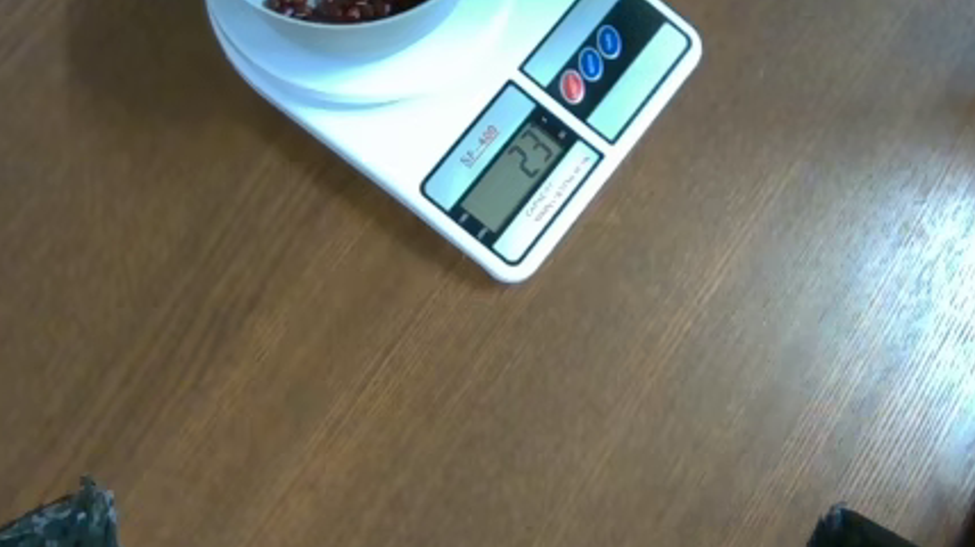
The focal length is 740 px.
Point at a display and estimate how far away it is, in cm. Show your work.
Pixel: (529, 156)
Edge pixels: (478, 218), (548, 134)
Span in the image = sqrt((548 - 478)^2 + (218 - 134)^2) = 109 px
Actual span: about 5.1 cm
Distance = focal length * actual span / span in the image = 740 * 5.1 / 109 = 34.6 cm
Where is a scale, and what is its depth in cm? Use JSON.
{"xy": [488, 121], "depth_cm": 33.3}
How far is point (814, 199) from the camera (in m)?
0.351
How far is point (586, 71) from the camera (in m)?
0.342
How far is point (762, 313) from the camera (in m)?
0.339
